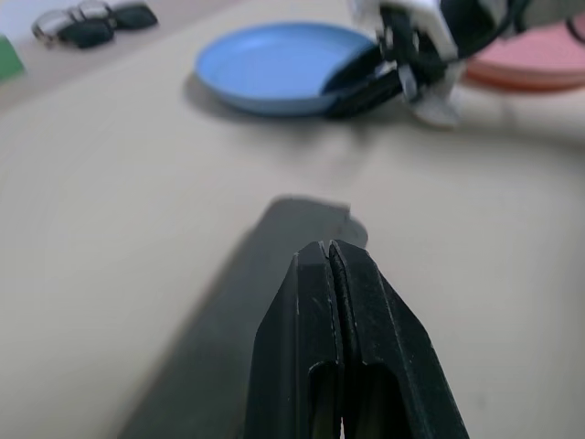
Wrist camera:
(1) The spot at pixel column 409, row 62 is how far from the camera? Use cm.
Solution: 25 cm.
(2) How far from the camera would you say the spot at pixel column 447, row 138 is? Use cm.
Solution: 29 cm.
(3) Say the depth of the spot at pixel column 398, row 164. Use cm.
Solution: 27 cm.
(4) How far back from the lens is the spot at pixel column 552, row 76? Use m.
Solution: 0.32 m.
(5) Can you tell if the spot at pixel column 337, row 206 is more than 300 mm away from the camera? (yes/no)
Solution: No.
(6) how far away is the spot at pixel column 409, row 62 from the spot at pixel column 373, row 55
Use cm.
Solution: 6 cm.
